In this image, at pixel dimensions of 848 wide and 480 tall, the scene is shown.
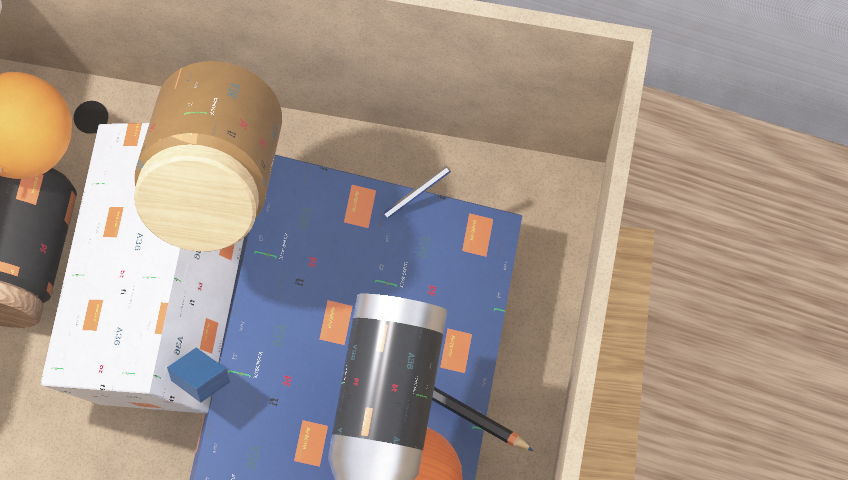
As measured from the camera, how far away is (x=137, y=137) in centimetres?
134.9

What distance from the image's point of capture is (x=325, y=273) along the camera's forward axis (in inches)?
53.34

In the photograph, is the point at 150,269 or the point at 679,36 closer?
the point at 150,269

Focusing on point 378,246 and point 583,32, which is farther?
point 378,246

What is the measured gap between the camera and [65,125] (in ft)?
4.398

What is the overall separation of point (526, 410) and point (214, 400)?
0.745 ft

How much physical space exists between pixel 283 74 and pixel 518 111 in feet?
0.549

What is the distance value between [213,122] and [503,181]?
306 mm

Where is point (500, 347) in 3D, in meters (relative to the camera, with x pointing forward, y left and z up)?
(1.419, -0.054, -0.076)

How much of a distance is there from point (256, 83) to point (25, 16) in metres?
0.229

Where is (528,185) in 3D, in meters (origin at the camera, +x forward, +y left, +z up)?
(1.457, -0.076, 0.039)

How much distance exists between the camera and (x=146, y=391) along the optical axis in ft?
4.192

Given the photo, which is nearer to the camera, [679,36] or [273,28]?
[273,28]

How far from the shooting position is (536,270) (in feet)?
4.713

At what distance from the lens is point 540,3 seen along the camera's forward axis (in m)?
1.754

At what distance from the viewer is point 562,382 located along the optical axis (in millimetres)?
1411

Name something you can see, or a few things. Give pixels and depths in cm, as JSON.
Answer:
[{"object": "pencil", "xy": [479, 419], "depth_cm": 132.3}, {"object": "block", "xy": [198, 374], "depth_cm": 127.5}]

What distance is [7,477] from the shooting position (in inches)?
54.76
